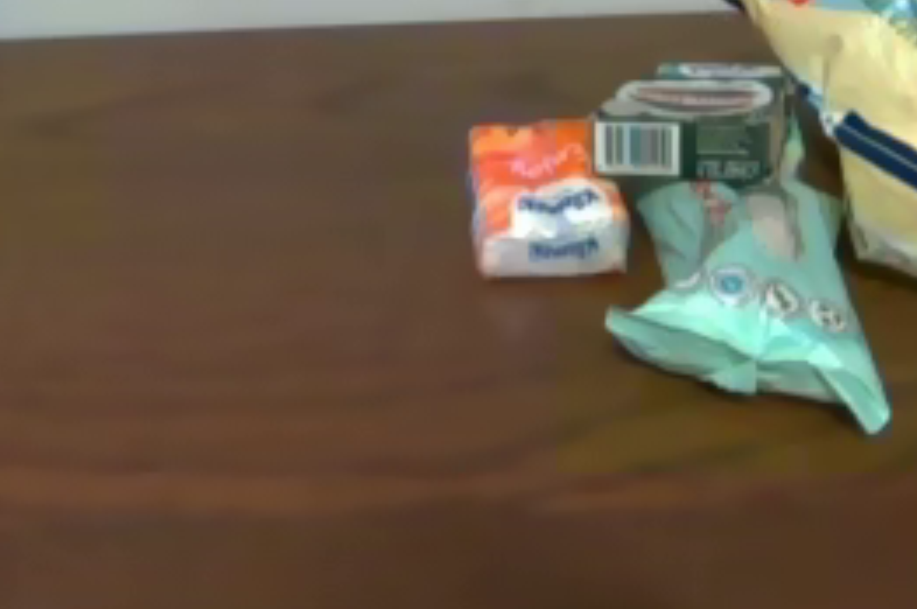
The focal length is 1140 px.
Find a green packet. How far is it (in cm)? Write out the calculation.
Pixel: (747, 327)
Edges: (612, 335), (840, 278)
Size in the image = sqrt((840 - 612)^2 + (335 - 278)^2) = 235 px
True size ≈ 7.3 cm
Depth = focal length * true size / size in the image = 1140 * 7.3 / 235 = 35.4 cm
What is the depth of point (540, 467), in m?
0.335
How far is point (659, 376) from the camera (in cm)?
36.6
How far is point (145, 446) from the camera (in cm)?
34.9
